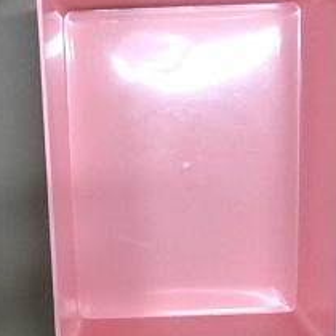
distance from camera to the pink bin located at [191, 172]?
The depth is 60.4 centimetres.

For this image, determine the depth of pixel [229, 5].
Its depth is about 58.9 centimetres.

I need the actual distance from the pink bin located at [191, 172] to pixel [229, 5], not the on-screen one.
The distance is about 15.8 centimetres.

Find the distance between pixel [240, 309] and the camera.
The camera is 62.2 centimetres from pixel [240, 309].

